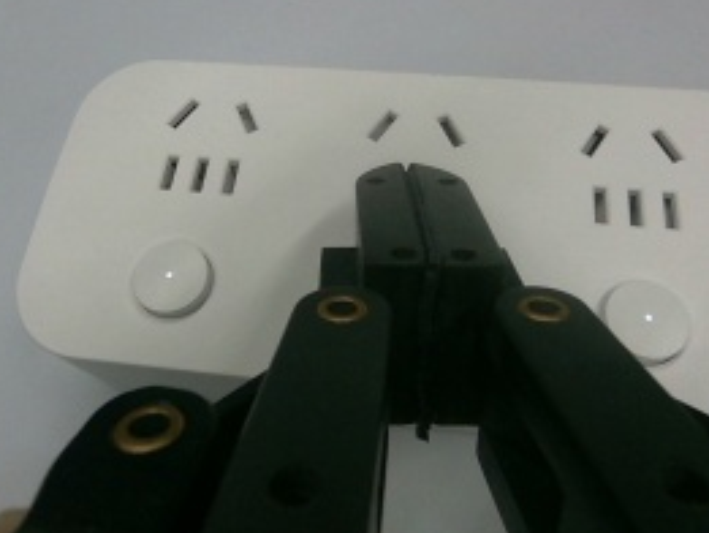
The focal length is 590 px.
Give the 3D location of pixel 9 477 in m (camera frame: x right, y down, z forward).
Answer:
(-0.074, 0.045, 0.128)

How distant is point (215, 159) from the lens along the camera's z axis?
11.8cm

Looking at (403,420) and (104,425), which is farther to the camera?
(403,420)

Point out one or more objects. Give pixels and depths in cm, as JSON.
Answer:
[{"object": "round button", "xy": [645, 319], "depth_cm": 9.9}]

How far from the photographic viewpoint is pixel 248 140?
120mm

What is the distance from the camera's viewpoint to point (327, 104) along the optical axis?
122mm

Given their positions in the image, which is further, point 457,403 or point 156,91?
point 156,91

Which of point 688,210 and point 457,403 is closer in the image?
point 457,403

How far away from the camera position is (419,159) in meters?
0.12

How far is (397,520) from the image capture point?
119 mm

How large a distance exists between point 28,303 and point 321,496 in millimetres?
82

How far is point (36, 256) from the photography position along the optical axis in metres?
0.11

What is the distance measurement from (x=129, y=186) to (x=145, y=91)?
2.4cm

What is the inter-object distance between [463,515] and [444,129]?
3.06 inches

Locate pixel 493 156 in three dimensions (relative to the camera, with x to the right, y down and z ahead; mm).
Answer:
(27, -22, 114)

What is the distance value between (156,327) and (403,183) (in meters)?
0.05

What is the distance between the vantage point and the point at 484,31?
0.17 meters

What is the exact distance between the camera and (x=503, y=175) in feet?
0.37
